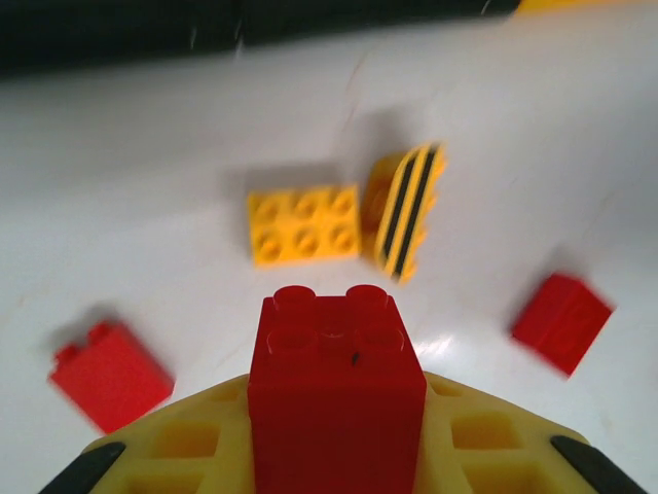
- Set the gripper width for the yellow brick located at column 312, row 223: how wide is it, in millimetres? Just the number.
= 29
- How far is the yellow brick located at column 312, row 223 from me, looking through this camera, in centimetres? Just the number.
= 17.5
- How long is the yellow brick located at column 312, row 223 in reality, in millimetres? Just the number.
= 47
